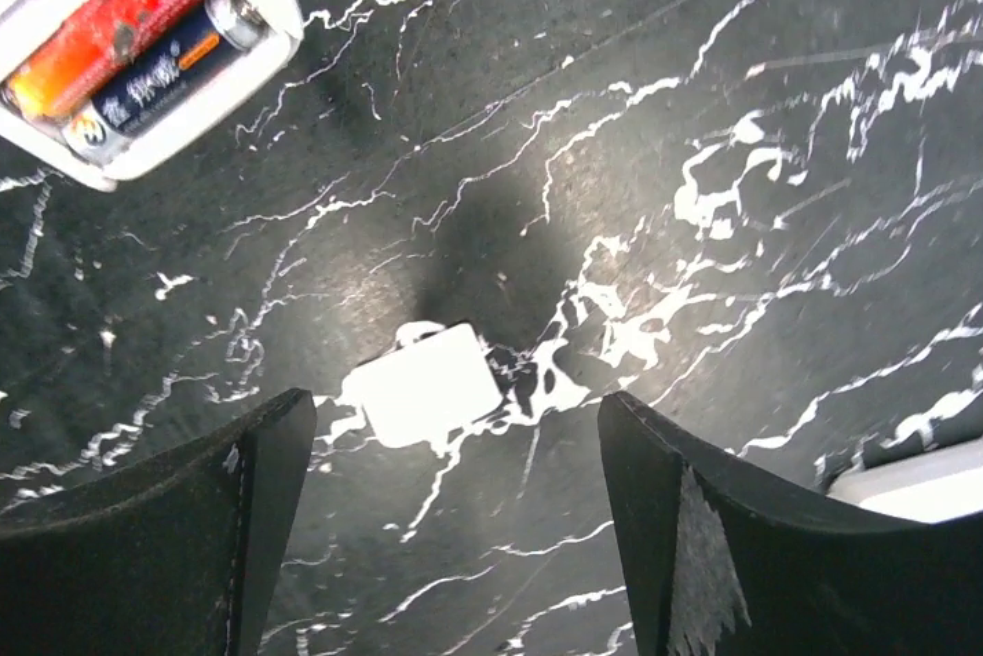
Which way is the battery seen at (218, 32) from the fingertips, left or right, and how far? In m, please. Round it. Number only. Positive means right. -0.04
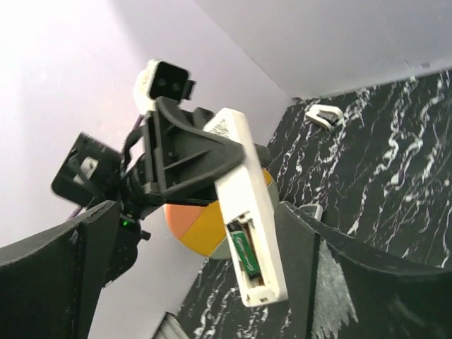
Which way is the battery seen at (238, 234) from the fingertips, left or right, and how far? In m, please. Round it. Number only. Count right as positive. +0.03
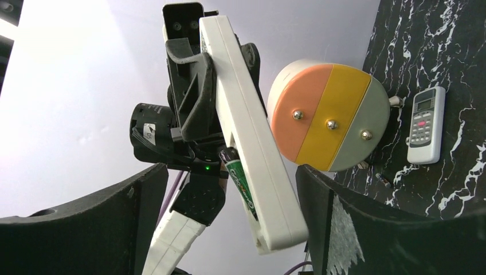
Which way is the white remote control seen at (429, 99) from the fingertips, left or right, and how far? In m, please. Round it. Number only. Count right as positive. +0.33
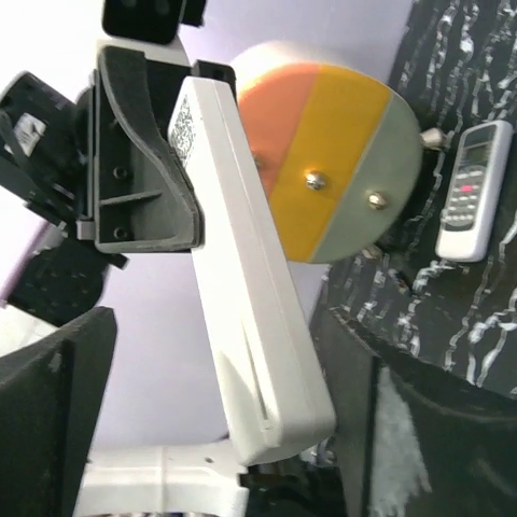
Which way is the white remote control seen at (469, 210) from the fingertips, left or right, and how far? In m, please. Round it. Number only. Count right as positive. +0.23
